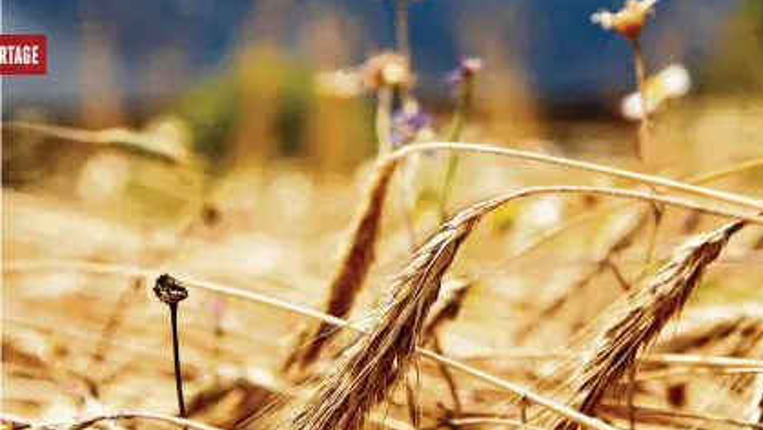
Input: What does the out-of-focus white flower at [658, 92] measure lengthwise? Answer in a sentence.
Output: Physically, the out-of-focus white flower at [658, 92] is about 3.5 cm in length.
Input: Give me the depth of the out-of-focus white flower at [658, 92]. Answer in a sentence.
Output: The out-of-focus white flower at [658, 92] lies at roughly 61.8 cm from the camera.
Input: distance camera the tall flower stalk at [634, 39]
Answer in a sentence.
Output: From where the picture was taken, the tall flower stalk at [634, 39] is about 53.5 cm away.
